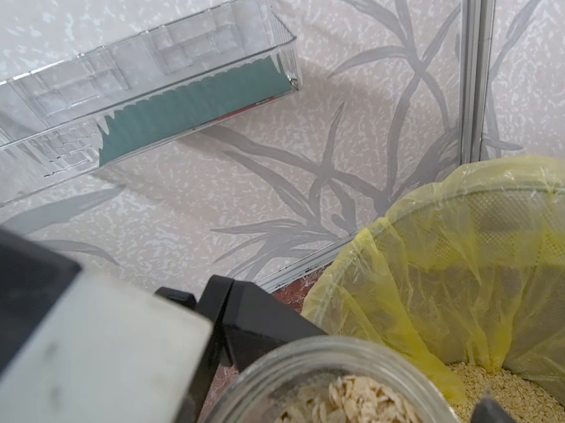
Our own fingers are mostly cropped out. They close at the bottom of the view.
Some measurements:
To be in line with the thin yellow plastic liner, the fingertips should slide 0.175 m right.
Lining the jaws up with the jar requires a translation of 0.007 m left and 0.010 m up.
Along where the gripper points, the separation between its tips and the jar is 0.008 m.
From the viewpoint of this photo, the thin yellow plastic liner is 0.288 m away.
